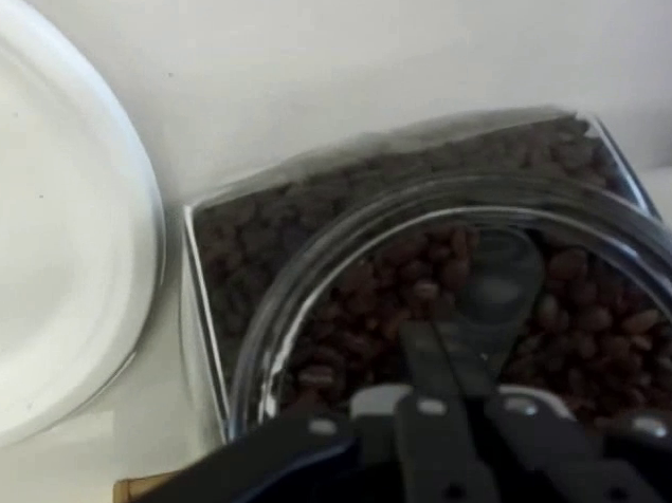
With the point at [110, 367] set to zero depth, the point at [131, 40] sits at -5 centimeters.
